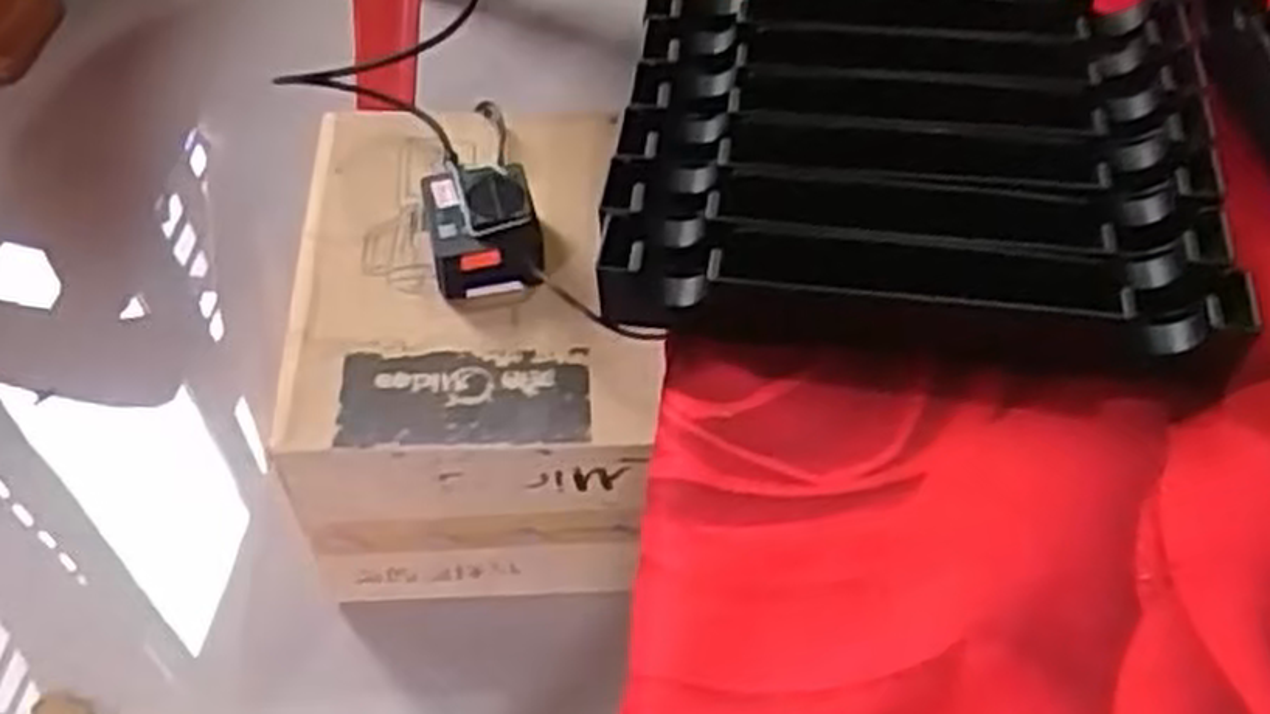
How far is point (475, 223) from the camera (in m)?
0.784
